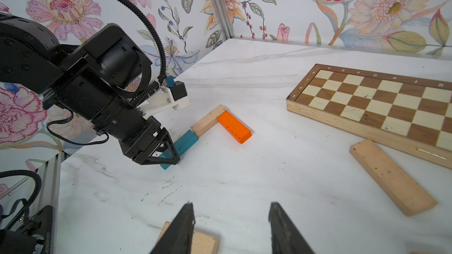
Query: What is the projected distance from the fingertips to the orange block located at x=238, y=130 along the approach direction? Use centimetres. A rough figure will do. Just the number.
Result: 23
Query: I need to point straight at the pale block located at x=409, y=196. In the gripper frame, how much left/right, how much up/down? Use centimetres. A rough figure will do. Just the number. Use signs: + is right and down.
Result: 20, 7
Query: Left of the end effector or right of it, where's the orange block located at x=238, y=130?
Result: right
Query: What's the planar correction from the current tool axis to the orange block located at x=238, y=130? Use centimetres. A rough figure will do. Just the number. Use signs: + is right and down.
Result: 1, 9
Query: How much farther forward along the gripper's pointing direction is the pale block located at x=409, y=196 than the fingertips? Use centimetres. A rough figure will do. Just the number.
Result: 7
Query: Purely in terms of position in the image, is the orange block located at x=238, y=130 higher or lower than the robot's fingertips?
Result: higher
